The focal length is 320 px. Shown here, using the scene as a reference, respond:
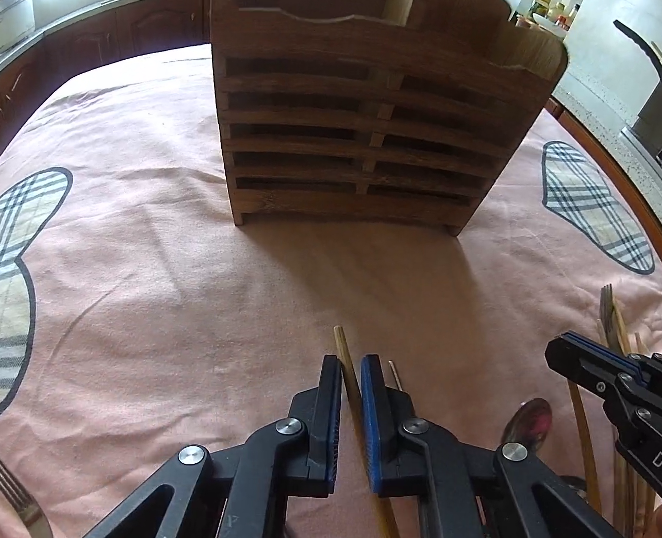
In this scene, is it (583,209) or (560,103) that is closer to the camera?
(583,209)

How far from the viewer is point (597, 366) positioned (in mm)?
103

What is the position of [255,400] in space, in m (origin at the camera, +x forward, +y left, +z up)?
(0.122, 0.032, -0.055)

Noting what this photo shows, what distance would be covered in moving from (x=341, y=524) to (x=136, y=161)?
25.0cm

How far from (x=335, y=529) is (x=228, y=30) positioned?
19.3 cm

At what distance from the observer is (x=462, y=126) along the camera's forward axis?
0.126m

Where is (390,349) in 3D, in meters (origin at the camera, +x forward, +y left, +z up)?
(0.143, -0.028, -0.037)

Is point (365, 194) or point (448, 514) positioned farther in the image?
point (365, 194)

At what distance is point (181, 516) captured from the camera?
0.044 metres

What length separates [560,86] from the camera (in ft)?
1.265

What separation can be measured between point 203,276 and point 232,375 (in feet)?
0.171

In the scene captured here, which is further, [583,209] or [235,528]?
[583,209]

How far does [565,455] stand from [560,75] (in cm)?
19.5

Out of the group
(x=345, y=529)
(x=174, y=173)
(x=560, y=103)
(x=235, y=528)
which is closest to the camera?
(x=235, y=528)

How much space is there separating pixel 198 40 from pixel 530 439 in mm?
1397

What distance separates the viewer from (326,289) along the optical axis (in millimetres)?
156

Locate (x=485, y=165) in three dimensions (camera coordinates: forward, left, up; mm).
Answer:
(145, -79, 55)

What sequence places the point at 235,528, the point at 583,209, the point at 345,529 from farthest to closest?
the point at 583,209 > the point at 345,529 > the point at 235,528

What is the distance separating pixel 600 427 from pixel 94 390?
28.3 cm

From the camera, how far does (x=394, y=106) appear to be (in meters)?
0.119

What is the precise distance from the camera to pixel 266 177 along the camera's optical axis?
146mm

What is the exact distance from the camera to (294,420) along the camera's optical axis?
0.080 metres

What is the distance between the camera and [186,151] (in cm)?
19.9
